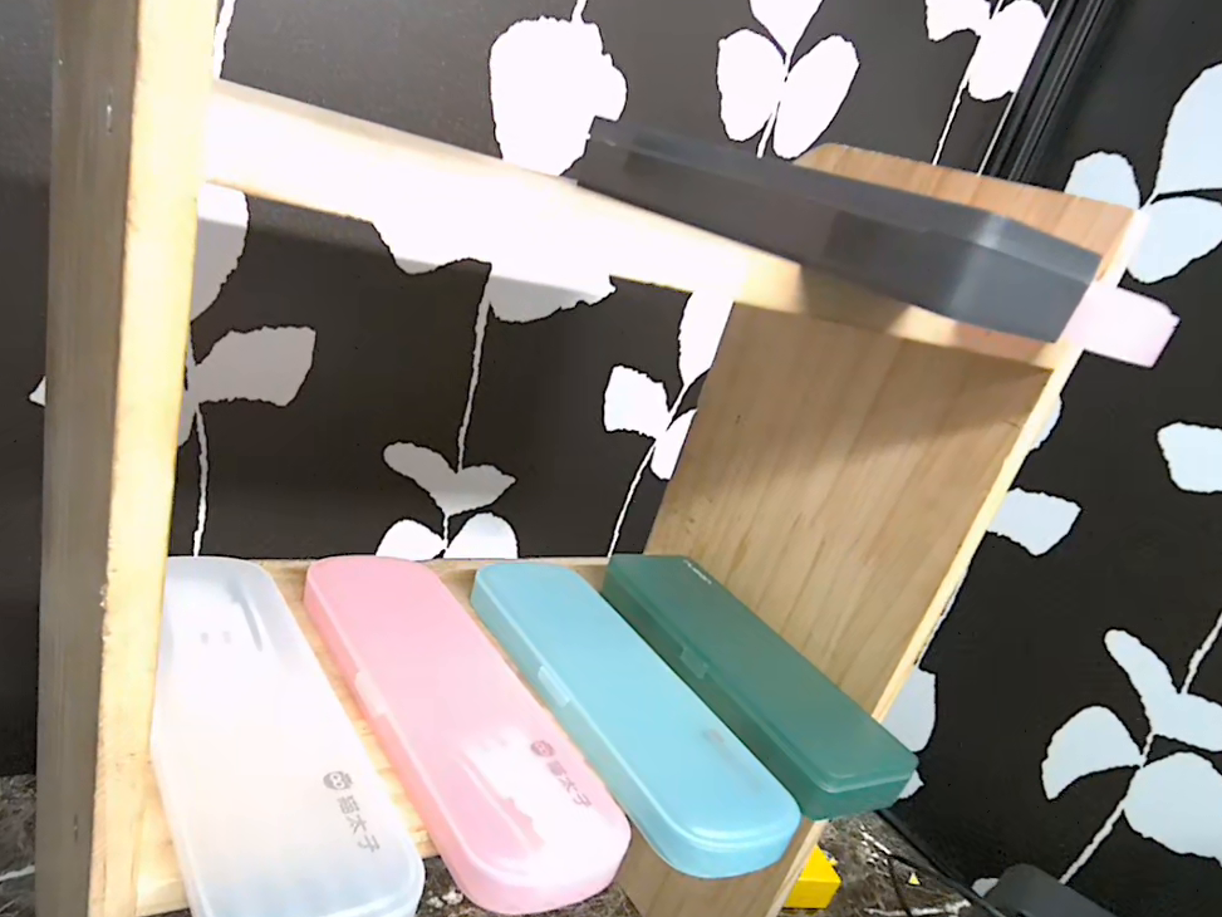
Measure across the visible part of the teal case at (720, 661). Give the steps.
Physical span: about 19.6 cm
Opposite edges: (609, 563), (882, 804)
Span in pixels = sqrt((882 - 609)^2 + (804 - 563)^2) = 364 px
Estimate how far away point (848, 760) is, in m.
0.402
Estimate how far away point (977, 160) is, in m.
0.777
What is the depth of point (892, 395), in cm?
44.3
